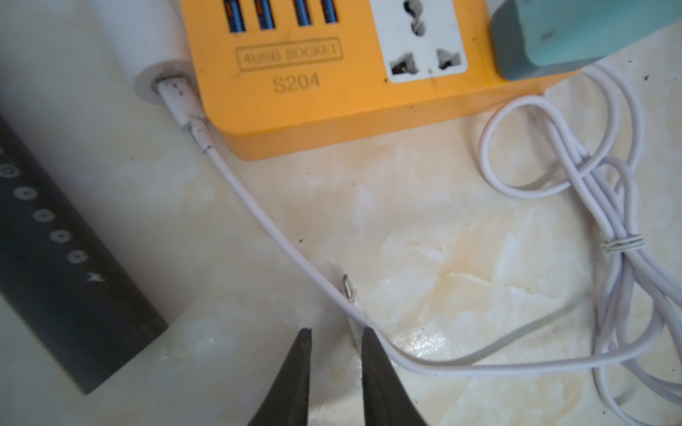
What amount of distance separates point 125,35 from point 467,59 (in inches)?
4.60

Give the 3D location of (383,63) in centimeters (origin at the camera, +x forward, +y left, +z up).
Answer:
(8.3, -1.6, 4.7)

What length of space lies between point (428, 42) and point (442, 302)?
0.104 m

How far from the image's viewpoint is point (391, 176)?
112 millimetres

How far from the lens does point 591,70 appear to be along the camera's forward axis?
5.20 inches

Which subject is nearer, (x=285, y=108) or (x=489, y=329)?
(x=285, y=108)

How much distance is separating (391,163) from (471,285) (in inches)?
2.73

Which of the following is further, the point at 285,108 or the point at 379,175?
the point at 379,175

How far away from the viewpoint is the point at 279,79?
7.5cm

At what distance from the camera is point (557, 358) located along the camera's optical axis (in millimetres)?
127

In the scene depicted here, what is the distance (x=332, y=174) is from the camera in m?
0.106

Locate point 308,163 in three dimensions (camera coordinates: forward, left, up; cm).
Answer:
(10.4, 1.3, 1.8)

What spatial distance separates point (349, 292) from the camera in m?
0.105

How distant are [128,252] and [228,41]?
3.11 inches

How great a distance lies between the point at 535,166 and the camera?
129mm

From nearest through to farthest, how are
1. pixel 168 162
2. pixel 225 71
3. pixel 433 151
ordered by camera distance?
pixel 225 71
pixel 168 162
pixel 433 151

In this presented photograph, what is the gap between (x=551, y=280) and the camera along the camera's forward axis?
128mm

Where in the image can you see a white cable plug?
(177,99)
